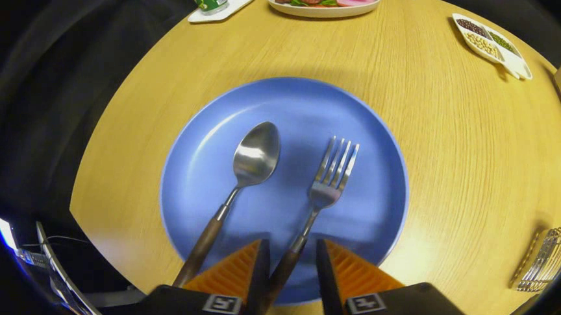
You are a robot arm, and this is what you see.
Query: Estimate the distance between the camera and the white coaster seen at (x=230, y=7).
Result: 12.9 inches.
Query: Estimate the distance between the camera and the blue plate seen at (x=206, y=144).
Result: 8.0 inches.
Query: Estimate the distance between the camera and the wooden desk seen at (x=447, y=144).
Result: 6.3 inches.
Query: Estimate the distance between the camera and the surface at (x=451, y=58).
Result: 7.3 inches.
